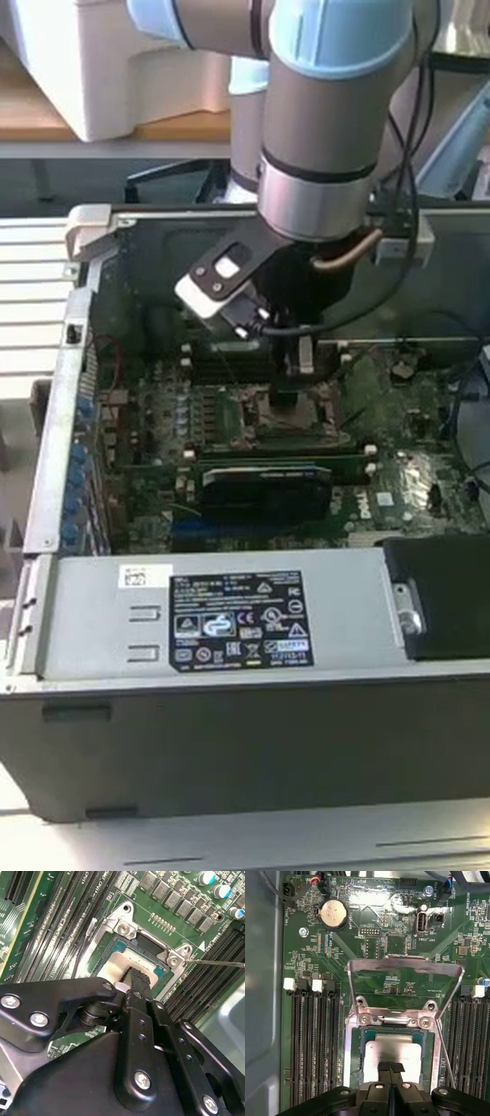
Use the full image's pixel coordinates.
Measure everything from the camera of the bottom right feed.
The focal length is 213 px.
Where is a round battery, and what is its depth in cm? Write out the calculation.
Location: (333, 914)
Endpoints: (322, 902), (344, 925)
Apparent span = sqrt((344 - 322)**2 + (925 - 902)**2) = 32 px
Physical span ~ 2.4 cm
Distance = focal length * physical span / apparent span = 213 * 2.4 / 32 = 16.0 cm
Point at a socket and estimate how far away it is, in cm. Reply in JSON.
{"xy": [353, 1073], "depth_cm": 17.1}
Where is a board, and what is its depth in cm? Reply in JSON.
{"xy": [383, 945], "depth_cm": 16.5}
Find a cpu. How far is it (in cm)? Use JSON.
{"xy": [390, 1050], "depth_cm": 16.3}
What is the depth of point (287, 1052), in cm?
17.2
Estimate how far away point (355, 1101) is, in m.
0.100
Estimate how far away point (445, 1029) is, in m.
0.167
